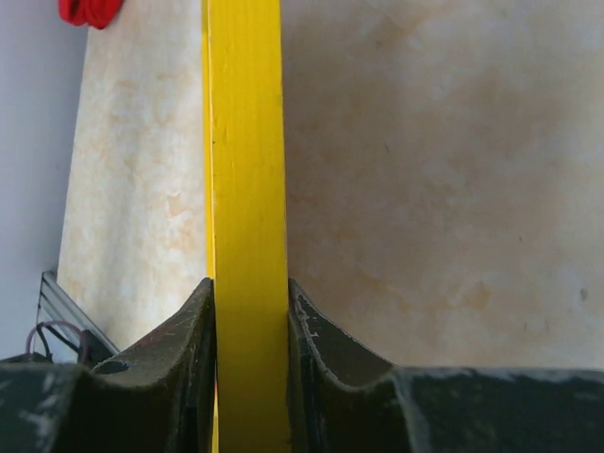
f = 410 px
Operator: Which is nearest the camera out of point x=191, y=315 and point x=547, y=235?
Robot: Point x=191, y=315.
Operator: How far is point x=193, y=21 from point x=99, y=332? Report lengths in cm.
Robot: 47.4 cm.
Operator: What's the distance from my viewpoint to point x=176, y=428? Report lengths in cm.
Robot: 6.1 cm.
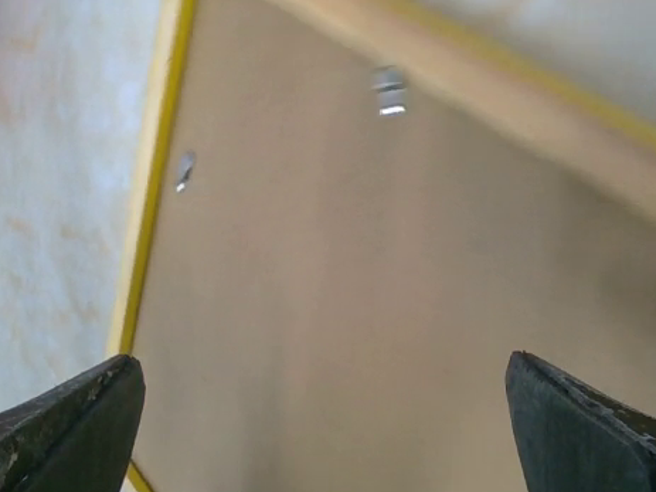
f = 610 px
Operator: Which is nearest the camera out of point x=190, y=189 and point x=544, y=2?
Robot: Point x=544, y=2.
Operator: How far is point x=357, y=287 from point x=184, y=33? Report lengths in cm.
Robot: 15.1 cm.
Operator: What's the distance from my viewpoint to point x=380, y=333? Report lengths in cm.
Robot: 23.7 cm.
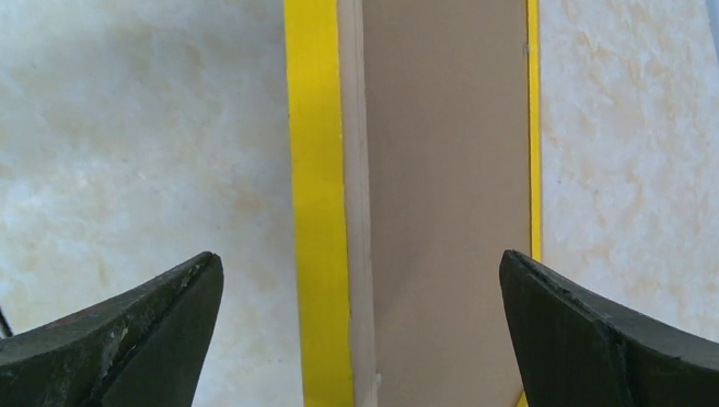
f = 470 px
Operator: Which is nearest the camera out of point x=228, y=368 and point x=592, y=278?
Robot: Point x=228, y=368.
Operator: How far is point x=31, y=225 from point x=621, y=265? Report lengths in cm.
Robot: 52.1 cm.
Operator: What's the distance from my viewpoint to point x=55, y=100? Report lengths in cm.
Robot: 32.5 cm.
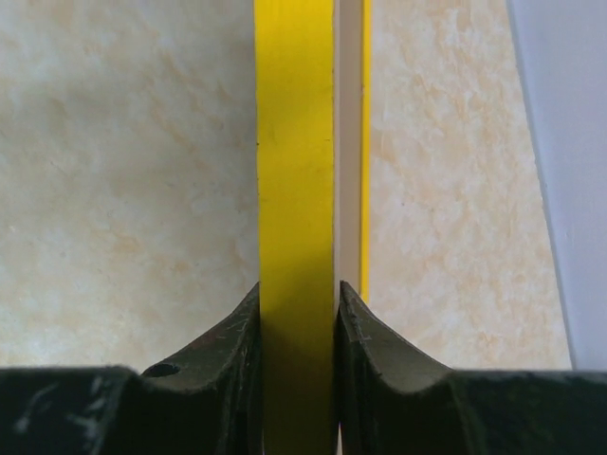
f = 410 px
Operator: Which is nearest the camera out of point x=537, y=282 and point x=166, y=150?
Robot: Point x=166, y=150.
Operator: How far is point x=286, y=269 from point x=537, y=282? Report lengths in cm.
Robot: 61.1 cm.
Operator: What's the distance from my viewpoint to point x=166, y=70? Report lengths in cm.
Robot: 34.4 cm.
